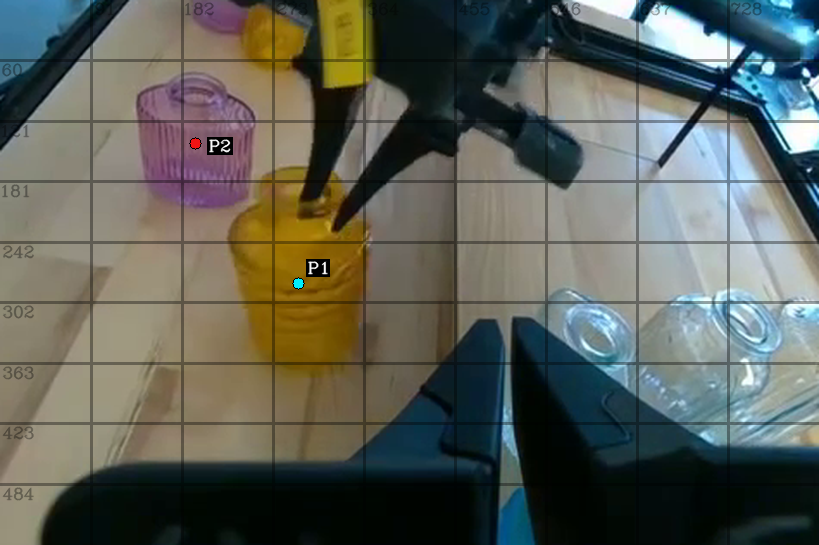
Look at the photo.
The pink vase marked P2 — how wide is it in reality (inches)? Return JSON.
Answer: {"value_in": 2.6}
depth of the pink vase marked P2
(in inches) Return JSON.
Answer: {"value_in": 13.6}
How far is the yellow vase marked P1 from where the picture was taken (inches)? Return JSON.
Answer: {"value_in": 10.7}
